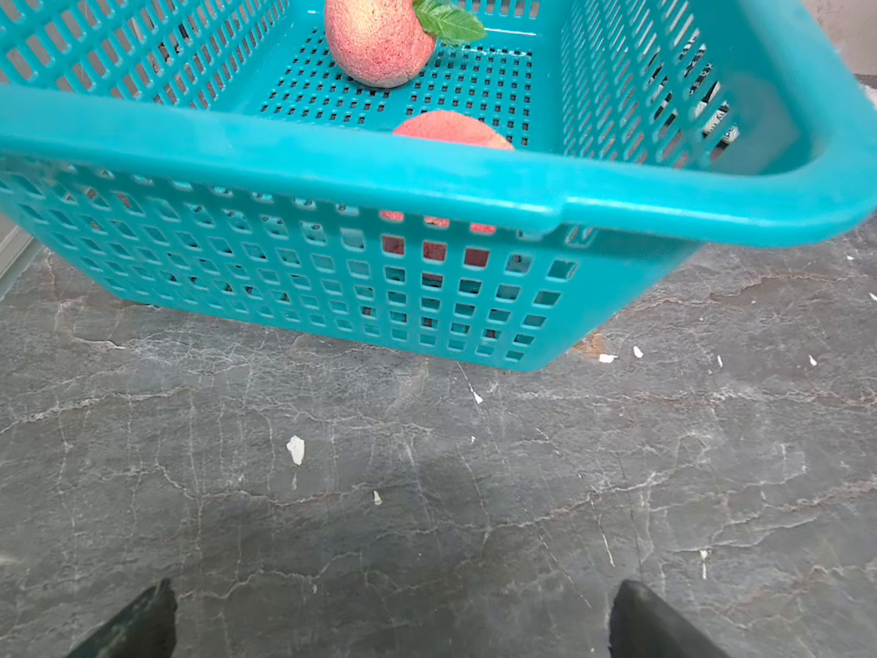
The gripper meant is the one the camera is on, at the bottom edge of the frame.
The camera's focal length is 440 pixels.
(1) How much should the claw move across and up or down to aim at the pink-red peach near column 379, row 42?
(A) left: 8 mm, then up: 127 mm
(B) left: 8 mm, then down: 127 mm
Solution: (A)
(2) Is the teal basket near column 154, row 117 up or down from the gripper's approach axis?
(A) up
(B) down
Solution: (A)
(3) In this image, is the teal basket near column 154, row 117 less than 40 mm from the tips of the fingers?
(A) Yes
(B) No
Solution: (B)
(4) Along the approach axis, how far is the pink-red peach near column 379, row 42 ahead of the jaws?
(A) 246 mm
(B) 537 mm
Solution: (A)
